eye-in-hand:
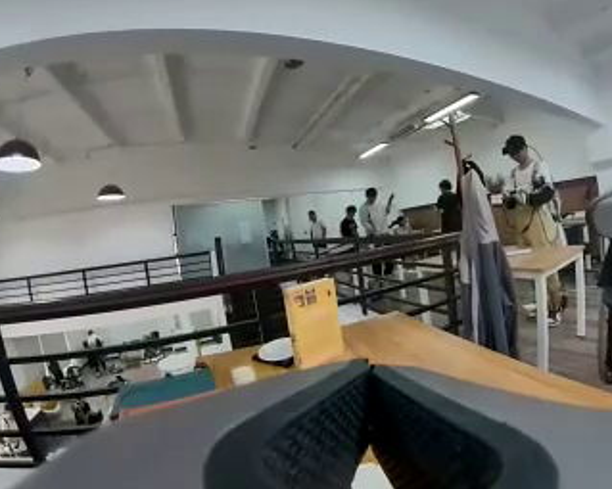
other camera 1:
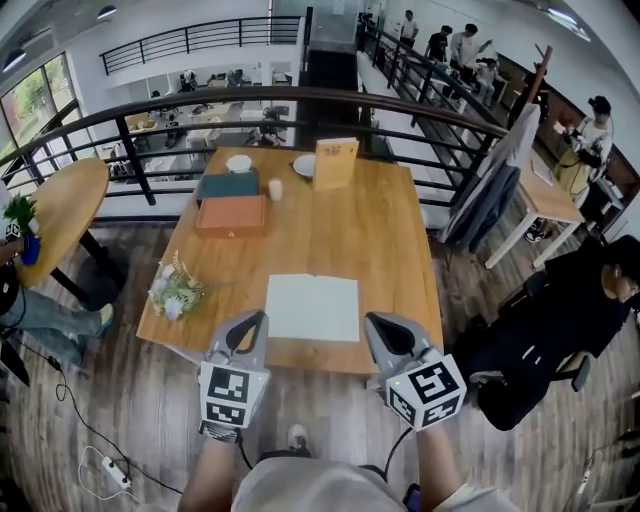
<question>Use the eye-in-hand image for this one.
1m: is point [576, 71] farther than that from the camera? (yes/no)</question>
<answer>yes</answer>
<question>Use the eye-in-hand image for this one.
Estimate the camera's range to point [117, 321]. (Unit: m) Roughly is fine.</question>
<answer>Depth: 4.7m.</answer>
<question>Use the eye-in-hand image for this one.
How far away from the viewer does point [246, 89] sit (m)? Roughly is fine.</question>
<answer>4.2m or so.</answer>
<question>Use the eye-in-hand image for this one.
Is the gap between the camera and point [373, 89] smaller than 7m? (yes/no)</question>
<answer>yes</answer>
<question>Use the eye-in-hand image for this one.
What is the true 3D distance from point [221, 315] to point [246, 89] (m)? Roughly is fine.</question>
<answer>They're about 3.9m apart.</answer>
